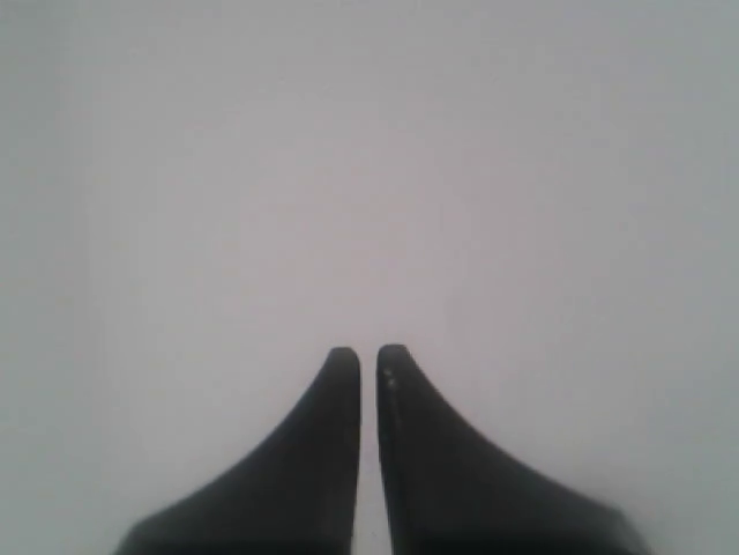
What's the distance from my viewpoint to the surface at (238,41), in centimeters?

32.8 cm

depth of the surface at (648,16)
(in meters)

0.301 m

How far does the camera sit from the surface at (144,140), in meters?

0.335 m

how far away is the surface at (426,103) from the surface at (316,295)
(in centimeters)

12.3 cm

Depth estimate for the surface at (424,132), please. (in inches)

12.4 in

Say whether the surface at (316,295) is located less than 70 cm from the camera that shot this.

yes

